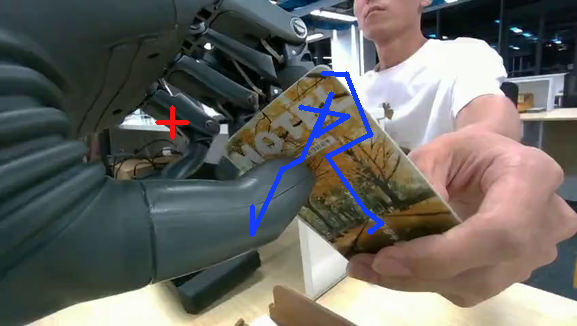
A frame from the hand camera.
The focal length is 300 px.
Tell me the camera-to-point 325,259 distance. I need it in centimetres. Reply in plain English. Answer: It's roughly 41.4 centimetres from the lens.
